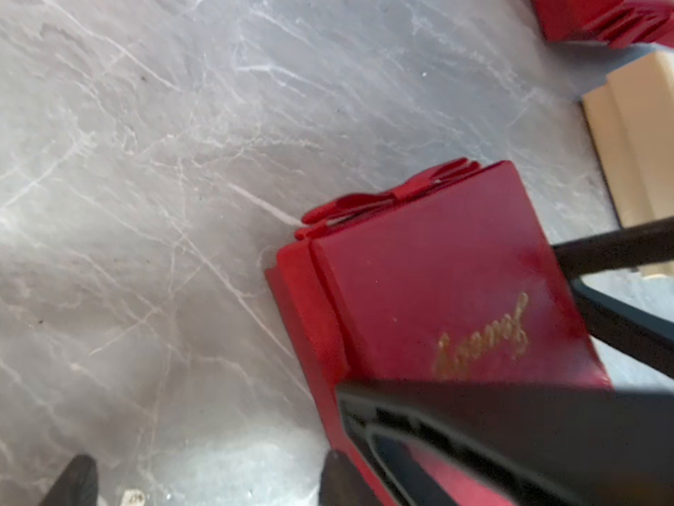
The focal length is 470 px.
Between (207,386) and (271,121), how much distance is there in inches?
3.43

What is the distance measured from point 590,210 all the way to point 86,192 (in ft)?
0.725

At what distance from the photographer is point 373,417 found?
0.126 meters

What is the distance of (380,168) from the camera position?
0.190 metres

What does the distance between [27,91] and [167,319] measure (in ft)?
0.253

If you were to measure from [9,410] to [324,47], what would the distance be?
15.8 centimetres

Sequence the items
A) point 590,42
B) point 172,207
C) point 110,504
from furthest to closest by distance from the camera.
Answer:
1. point 590,42
2. point 172,207
3. point 110,504

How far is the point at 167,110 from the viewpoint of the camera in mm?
146

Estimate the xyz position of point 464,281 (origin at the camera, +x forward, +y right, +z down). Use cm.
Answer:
(14.9, 3.3, 0.7)

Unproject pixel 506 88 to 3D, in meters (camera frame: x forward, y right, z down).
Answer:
(0.237, 0.073, -0.071)

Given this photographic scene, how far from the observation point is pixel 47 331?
0.117m

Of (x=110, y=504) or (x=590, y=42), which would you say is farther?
(x=590, y=42)

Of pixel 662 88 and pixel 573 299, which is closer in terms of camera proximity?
pixel 573 299

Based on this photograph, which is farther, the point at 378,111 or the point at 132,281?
the point at 378,111

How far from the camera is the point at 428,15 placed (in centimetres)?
21.9

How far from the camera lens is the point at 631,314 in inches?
6.57

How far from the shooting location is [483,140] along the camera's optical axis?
22.3cm

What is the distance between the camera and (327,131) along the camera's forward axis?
0.588 feet

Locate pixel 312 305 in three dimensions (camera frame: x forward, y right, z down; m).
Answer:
(0.131, -0.008, 0.013)

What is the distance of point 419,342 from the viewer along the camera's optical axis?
13.8cm

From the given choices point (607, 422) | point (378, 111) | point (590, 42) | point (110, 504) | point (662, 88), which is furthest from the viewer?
point (590, 42)

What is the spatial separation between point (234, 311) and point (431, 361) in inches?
2.24

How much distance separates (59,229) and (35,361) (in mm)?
34
